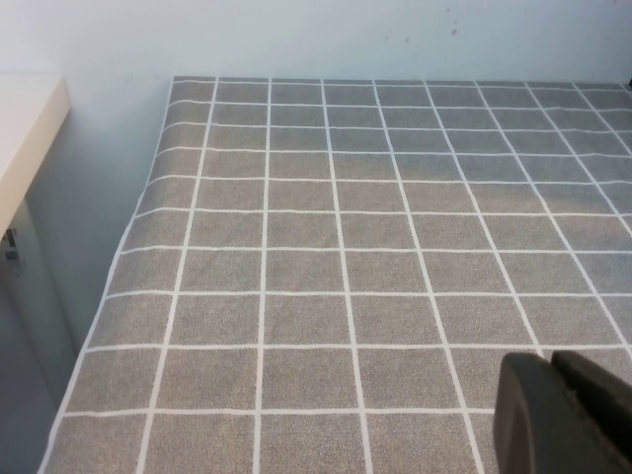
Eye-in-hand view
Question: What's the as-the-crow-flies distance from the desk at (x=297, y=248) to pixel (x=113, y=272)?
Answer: roughly 115 millimeters

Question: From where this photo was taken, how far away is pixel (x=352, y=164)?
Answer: Depth: 467 millimeters.

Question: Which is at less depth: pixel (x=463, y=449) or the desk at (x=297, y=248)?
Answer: That's pixel (x=463, y=449).

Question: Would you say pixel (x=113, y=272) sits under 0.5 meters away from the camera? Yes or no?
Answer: Yes

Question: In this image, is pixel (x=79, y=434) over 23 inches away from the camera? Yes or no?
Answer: No

